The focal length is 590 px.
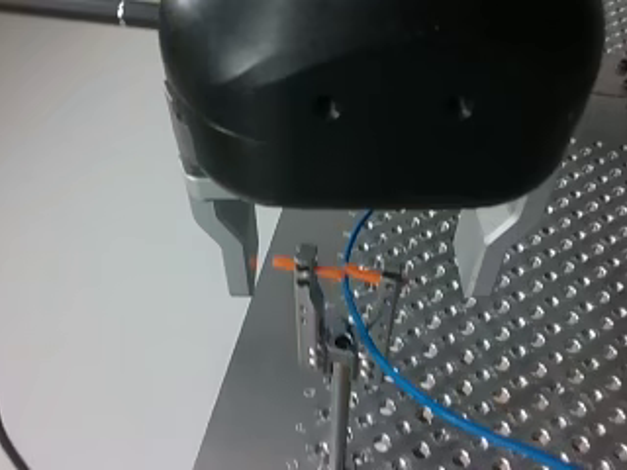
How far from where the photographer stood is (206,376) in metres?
0.347

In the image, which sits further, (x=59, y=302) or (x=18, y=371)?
(x=59, y=302)

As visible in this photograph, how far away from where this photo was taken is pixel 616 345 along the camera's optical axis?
345mm

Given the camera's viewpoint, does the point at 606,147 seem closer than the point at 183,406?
No

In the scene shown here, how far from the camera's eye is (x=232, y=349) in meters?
0.365

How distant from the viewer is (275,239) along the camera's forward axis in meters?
0.404

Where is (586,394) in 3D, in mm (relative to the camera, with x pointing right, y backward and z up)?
(150, -325, -88)

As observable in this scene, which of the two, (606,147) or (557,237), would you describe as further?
(606,147)

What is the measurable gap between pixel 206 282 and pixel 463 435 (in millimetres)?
187

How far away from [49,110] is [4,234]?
0.152 metres

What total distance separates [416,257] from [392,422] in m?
0.117

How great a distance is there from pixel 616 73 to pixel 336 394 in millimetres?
444

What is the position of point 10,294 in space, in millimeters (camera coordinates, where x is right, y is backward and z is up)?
(-199, -392, -39)

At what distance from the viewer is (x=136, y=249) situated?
1.365 ft

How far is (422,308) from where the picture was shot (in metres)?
0.364

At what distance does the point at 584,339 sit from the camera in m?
0.351

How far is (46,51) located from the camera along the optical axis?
0.606m
